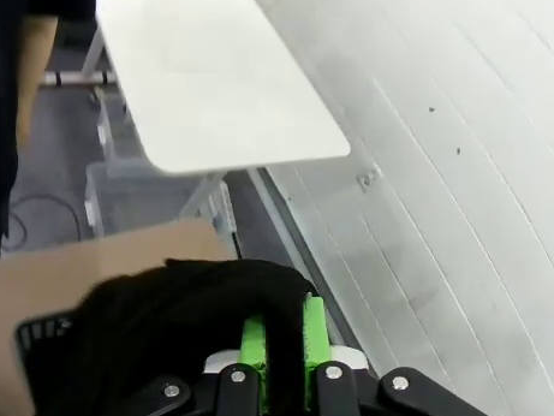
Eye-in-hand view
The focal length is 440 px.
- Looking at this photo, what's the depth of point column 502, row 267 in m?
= 1.33
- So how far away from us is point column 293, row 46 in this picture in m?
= 1.91
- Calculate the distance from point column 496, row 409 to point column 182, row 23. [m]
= 1.70
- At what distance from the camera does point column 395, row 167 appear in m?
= 1.61
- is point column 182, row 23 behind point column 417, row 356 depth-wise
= No.
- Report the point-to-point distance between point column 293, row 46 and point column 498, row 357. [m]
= 1.57
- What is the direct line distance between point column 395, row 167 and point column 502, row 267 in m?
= 0.55
